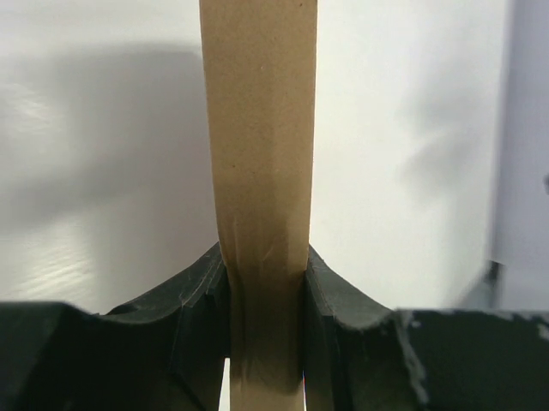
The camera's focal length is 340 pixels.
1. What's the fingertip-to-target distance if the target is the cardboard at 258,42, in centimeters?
8.9
